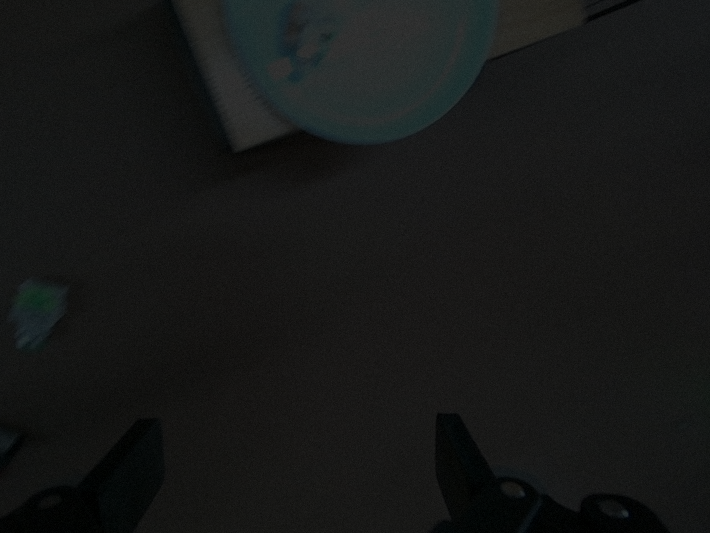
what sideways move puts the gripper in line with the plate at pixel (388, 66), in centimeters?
Right 5.1 centimeters
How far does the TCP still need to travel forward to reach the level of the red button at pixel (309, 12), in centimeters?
13.5 centimeters
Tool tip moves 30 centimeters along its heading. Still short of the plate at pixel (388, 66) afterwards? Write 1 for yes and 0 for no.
0
